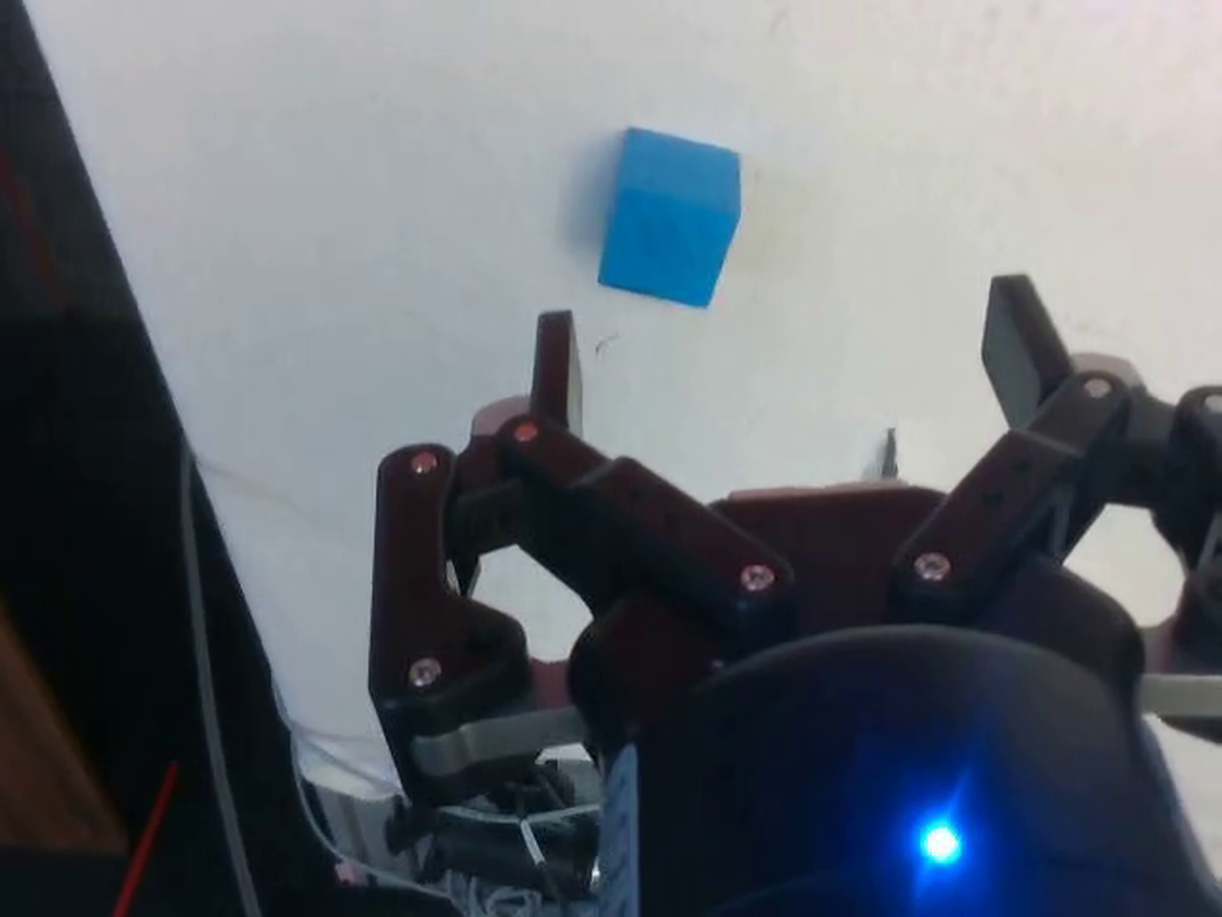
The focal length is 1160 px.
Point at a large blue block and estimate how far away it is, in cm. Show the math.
Location: (669, 218)
Edge pixels: (654, 296), (690, 139)
Apparent span = √((690 - 654)² + (296 - 139)²) = 161 px
Real span ≈ 6.5 cm
Depth = focal length · real span / apparent span = 1160 · 6.5 / 161 = 46.8 cm
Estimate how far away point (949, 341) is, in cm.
54.5
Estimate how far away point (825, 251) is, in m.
0.516
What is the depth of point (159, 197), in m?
0.514
